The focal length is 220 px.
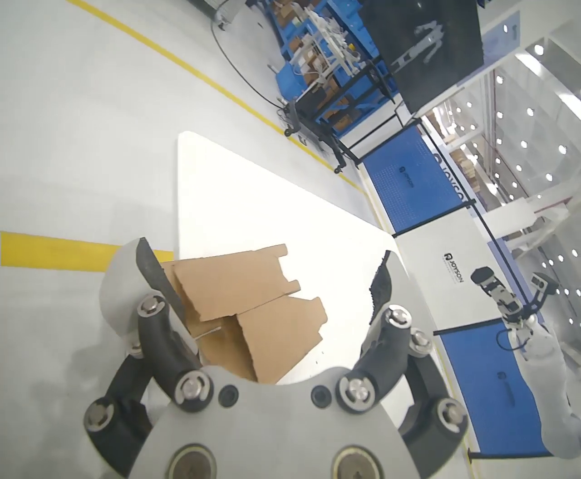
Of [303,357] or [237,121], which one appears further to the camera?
[237,121]

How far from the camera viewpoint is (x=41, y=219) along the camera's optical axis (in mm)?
607

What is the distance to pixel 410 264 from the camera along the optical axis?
10.249 ft

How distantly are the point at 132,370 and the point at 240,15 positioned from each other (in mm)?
4541

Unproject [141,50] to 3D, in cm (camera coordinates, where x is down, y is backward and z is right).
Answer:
(-117.3, -121.7, -82.6)

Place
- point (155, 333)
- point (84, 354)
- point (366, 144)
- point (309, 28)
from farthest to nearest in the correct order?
point (366, 144) > point (309, 28) > point (84, 354) > point (155, 333)

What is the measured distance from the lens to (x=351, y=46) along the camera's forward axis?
2486mm

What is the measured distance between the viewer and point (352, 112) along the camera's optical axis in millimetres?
2970

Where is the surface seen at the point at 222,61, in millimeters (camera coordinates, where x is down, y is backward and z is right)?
(-1687, -1923, -509)

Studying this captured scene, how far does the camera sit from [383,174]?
3588 millimetres

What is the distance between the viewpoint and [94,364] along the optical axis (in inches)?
22.38

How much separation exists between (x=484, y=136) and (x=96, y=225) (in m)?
6.070

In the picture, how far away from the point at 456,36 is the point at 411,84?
1.884 ft

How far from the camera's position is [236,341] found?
220 millimetres

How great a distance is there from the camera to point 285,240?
0.367 meters

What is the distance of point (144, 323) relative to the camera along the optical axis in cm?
7.3

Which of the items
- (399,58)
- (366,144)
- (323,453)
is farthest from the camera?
(366,144)

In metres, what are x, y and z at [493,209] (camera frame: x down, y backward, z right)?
(-0.612, -3.677, 3.882)

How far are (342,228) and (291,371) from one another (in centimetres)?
41.5

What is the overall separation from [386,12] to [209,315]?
2.360 m

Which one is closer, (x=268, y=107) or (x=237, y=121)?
(x=237, y=121)

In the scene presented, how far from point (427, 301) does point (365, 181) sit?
2173 millimetres

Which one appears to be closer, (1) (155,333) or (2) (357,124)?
(1) (155,333)
